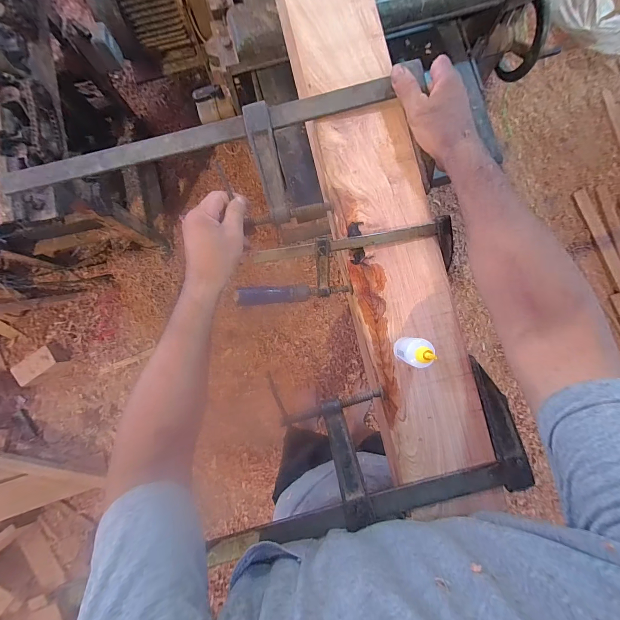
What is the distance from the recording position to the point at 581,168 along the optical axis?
1484mm

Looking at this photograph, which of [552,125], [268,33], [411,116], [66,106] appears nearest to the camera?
[411,116]

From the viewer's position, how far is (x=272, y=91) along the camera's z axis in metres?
0.679

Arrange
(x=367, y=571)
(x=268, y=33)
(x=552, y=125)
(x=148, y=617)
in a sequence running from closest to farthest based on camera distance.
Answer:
(x=148, y=617)
(x=367, y=571)
(x=268, y=33)
(x=552, y=125)

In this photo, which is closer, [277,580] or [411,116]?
[277,580]

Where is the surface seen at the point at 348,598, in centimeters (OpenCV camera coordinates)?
(3.0, 22.4, 23.0)

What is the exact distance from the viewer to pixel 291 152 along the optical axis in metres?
0.666

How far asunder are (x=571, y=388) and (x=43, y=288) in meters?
1.799

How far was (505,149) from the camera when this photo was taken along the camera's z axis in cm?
151.7

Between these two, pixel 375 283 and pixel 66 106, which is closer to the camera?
pixel 375 283

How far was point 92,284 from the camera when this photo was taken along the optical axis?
138.6 cm

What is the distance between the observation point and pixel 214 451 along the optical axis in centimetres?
136.0

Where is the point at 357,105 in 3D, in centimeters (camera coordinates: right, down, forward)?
(6.3, -27.1, 39.3)

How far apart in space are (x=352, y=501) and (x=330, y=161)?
430 mm

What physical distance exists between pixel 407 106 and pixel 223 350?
122.5 cm

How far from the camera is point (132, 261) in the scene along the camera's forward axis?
4.173ft

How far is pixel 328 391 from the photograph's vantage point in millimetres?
1378

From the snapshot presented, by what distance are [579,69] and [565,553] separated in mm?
2152

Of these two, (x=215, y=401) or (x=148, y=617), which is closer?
(x=148, y=617)

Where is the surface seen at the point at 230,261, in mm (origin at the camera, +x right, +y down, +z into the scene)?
(-100, -61, 374)

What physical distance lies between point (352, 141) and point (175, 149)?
0.799 feet

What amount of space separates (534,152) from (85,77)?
199.6 centimetres

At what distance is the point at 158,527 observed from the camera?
0.261 metres
